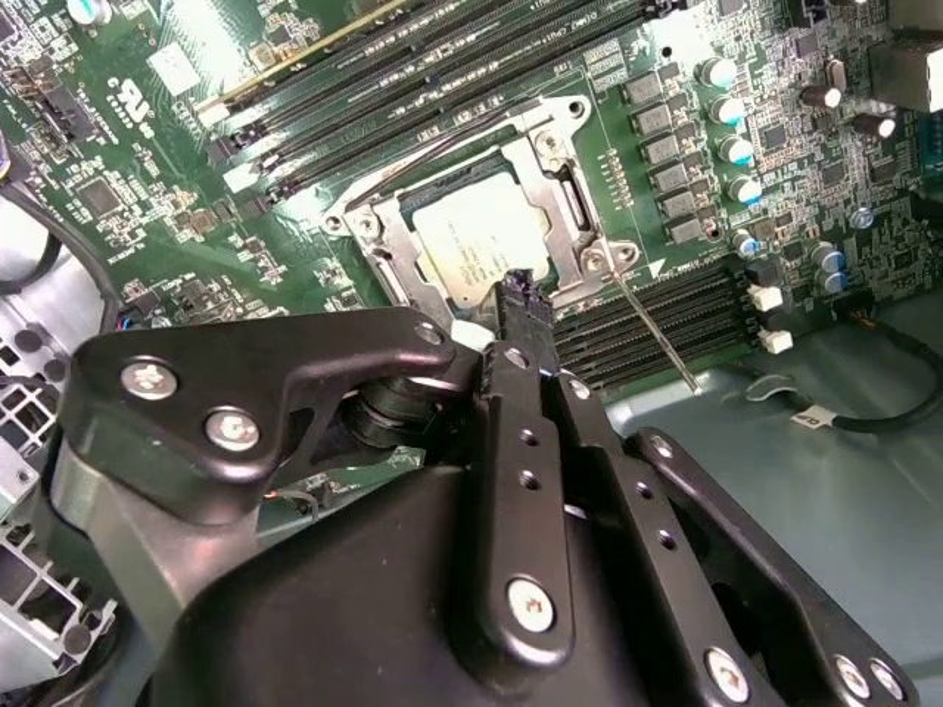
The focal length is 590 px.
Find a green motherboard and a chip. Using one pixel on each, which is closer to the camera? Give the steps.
Green motherboard: at (227, 143), depth ≈ 18.5 cm
Chip: at (96, 195), depth ≈ 21.1 cm
Comparison: 18.5 < 21.1
Answer: green motherboard
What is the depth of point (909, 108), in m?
0.191
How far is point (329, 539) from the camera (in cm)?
6.8
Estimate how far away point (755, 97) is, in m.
0.191
